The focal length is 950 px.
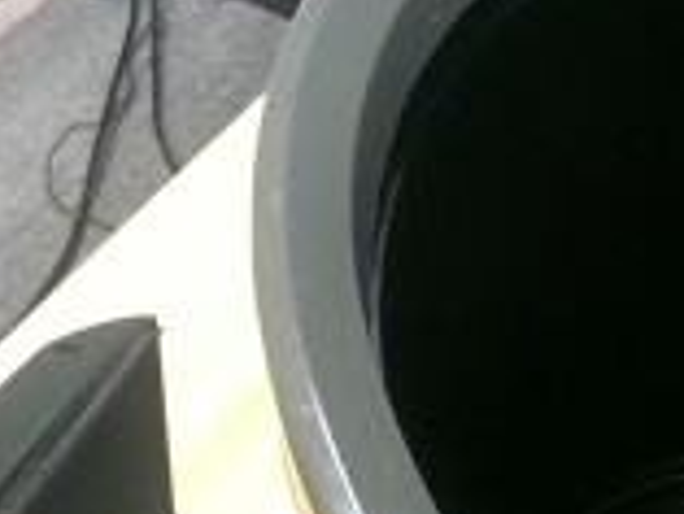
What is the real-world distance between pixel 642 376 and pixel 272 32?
1.437m

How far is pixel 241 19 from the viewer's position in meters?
1.700

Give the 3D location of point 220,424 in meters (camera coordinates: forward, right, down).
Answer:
(0.438, -0.055, 0.078)

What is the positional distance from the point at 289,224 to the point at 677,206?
16.9cm

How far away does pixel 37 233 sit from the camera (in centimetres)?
143.0

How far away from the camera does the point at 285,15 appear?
1.675 meters

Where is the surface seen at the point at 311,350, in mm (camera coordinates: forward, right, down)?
(102, -3, 10)

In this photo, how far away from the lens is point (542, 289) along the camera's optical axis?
0.804 ft

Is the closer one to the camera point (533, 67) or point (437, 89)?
point (437, 89)

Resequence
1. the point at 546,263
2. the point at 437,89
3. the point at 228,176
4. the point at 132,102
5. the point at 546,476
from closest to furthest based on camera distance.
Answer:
the point at 437,89
the point at 546,263
the point at 546,476
the point at 228,176
the point at 132,102

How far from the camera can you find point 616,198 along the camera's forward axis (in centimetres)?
24.2

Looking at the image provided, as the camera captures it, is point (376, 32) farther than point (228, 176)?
No

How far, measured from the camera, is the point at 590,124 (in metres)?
0.220

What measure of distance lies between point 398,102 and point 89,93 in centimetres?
154.8

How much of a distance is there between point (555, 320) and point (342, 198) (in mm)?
153

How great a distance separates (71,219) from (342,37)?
1356 mm

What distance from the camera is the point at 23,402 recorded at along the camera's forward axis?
0.083m

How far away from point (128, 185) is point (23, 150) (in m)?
0.205

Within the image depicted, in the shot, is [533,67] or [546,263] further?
[546,263]

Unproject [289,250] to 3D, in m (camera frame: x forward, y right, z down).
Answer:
(0.113, -0.006, -0.001)

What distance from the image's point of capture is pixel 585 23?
20.1cm

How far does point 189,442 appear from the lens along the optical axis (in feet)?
1.423

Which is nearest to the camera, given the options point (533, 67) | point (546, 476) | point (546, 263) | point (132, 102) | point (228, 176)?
point (533, 67)
